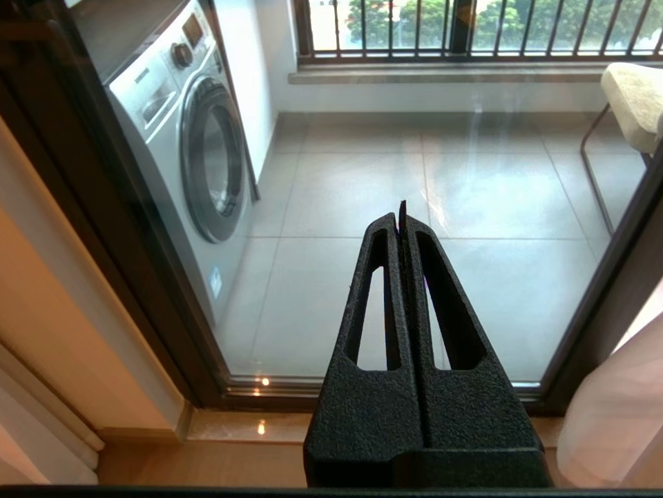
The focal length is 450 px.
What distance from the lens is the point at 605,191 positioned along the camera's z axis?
2.188 feet

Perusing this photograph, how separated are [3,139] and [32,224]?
12.1 cm

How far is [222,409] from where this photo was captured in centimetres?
124.9

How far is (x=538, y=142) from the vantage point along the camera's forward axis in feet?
2.129

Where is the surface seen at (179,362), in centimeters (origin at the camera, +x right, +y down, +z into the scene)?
(-34.4, 25.7, 102.9)

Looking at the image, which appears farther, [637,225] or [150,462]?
[150,462]

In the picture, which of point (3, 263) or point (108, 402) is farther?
point (108, 402)

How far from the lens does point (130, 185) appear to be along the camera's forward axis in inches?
26.64

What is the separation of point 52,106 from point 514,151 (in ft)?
2.052

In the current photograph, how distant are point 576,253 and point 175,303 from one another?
0.757 m

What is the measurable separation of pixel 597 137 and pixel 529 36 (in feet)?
0.612

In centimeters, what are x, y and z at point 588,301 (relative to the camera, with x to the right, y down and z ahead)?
(51.5, 10.5, 86.0)

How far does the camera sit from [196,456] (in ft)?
3.822

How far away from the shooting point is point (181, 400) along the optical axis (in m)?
1.140

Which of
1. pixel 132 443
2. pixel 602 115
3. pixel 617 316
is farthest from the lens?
pixel 132 443

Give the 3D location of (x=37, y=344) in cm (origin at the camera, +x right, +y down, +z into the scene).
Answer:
(-54.5, 17.7, 85.6)

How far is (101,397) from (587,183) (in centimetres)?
106.5

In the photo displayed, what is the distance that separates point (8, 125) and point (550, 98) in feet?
2.238

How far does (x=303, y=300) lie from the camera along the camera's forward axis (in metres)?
1.004

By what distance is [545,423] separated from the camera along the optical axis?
1127 mm

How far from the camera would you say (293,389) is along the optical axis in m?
1.234

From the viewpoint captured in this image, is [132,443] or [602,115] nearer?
[602,115]

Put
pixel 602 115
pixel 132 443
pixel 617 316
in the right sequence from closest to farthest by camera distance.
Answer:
pixel 602 115 < pixel 617 316 < pixel 132 443
